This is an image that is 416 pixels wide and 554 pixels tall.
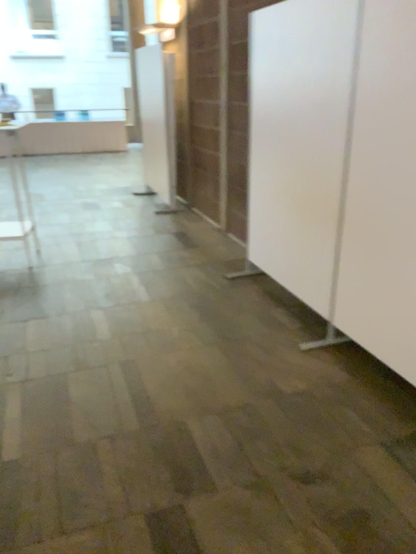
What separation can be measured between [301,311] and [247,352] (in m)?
0.63

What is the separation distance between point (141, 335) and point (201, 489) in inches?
51.6

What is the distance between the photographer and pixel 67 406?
232 cm

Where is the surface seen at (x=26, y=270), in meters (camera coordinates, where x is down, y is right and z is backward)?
(-0.04, -1.58, -4.03)

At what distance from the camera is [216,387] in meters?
2.46

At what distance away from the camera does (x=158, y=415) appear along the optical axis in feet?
7.38

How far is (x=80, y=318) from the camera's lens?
3230 mm

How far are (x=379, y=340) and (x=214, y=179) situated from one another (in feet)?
9.98

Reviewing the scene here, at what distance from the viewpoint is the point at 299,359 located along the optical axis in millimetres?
2707

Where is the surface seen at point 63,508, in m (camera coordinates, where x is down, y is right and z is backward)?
(0.88, -0.55, -1.76)

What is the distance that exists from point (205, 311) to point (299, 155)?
122 cm

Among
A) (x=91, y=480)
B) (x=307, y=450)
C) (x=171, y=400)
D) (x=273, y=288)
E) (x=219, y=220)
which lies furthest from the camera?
(x=219, y=220)

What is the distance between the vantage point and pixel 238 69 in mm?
4223

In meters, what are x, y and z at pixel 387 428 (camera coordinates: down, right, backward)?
(0.70, 0.82, -2.15)

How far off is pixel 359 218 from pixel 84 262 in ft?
8.70

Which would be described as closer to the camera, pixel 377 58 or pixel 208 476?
pixel 208 476

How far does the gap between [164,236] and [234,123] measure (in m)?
1.35

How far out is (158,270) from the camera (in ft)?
13.3

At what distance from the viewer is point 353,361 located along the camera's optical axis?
8.79 feet

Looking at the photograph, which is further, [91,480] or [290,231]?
[290,231]

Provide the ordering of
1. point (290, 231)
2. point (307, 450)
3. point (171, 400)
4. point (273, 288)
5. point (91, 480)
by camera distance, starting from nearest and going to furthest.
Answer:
1. point (91, 480)
2. point (307, 450)
3. point (171, 400)
4. point (290, 231)
5. point (273, 288)

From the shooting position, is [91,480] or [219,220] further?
[219,220]

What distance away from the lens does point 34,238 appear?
470 cm
